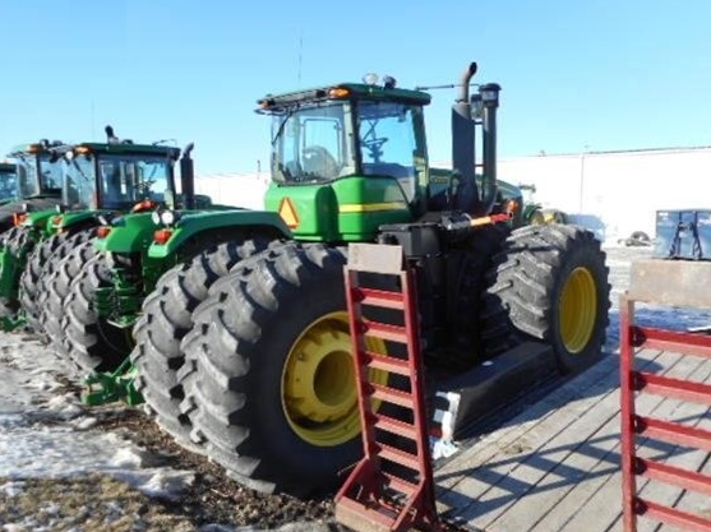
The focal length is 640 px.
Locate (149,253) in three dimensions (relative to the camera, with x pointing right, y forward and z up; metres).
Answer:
(-1.52, 4.77, 0.09)

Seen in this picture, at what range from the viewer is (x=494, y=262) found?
222 inches

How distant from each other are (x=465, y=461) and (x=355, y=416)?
0.70 m

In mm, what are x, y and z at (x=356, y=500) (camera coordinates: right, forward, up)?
(7, 3373, -1240)

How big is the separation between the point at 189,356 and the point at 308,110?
2900 mm

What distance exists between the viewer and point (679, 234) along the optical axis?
17325 mm

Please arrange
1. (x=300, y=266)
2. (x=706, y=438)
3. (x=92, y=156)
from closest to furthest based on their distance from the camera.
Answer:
(x=706, y=438) → (x=300, y=266) → (x=92, y=156)

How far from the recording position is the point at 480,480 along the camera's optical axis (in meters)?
3.56

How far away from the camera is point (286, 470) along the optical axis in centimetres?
345

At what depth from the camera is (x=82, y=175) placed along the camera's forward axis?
30.0ft

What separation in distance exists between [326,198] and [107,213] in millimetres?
4084

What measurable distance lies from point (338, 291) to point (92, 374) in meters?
2.07

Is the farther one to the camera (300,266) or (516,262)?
(516,262)

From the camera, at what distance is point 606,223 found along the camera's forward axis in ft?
77.4

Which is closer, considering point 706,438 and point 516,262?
point 706,438

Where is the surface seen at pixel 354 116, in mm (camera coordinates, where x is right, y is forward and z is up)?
(-10, 5288, 1230)

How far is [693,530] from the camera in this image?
7.95ft

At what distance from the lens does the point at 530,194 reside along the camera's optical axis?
23789mm

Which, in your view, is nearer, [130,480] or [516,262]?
[130,480]

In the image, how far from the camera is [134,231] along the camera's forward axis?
5.08 metres

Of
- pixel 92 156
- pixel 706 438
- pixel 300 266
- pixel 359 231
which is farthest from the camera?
pixel 92 156

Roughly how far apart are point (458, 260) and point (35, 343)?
18.3 feet

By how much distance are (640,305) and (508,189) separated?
23.6 feet
